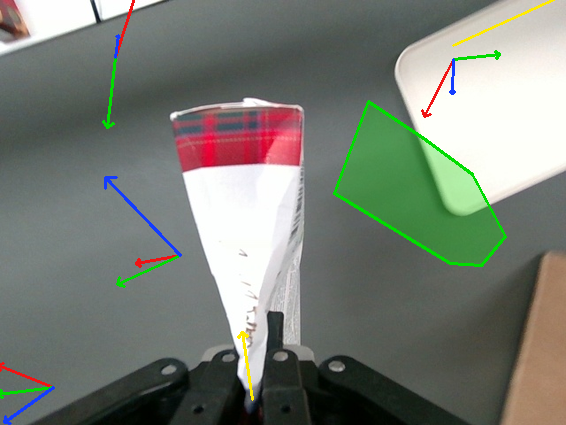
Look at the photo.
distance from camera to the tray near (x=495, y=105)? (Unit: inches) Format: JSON {"answer_in": 20.2}
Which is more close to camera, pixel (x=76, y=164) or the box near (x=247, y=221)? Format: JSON {"answer": "box near (x=247, y=221)"}
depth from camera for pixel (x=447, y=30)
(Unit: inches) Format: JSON {"answer_in": 19.4}
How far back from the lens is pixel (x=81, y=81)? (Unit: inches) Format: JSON {"answer_in": 19.2}
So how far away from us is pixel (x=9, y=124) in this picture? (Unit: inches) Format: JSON {"answer_in": 19.5}
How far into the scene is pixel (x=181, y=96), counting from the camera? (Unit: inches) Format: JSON {"answer_in": 19.6}
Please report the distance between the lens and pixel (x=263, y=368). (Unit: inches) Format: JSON {"answer_in": 4.3}
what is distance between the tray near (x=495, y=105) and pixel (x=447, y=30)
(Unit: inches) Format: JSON {"answer_in": 5.2}
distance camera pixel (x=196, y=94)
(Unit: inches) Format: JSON {"answer_in": 19.6}
